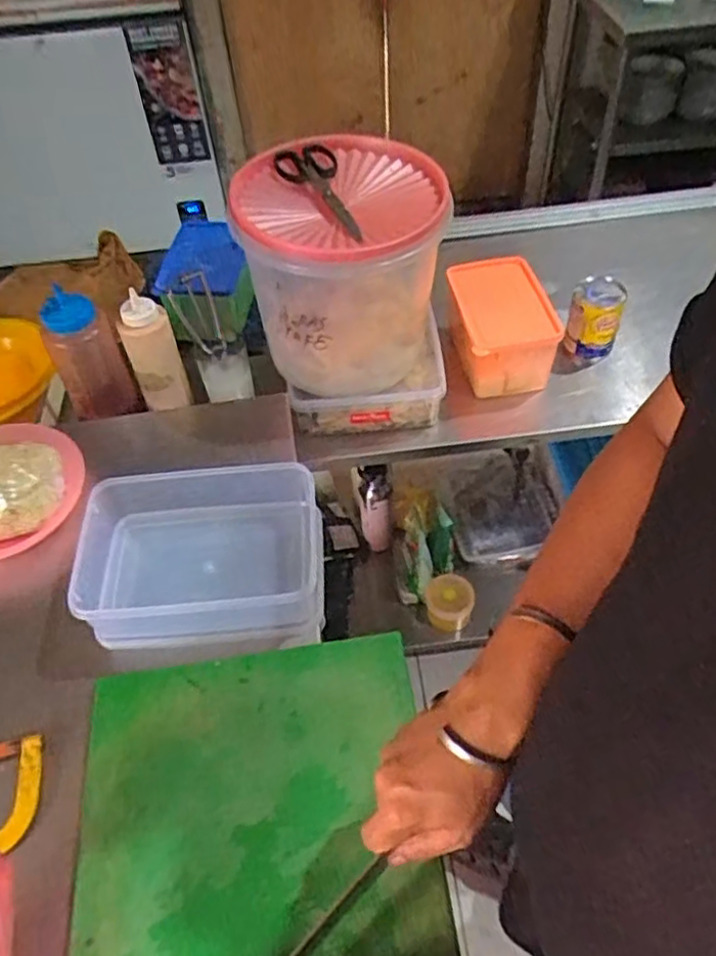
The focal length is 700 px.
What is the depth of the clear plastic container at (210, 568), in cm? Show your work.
Endpoints: (74, 557), (324, 557)
True size ≈ 26.4 cm
Size in the image = 324 - 74 = 250 px
Distance from the camera = focal length * true size / size in the image = 700 * 26.4 / 250 = 73.9 cm
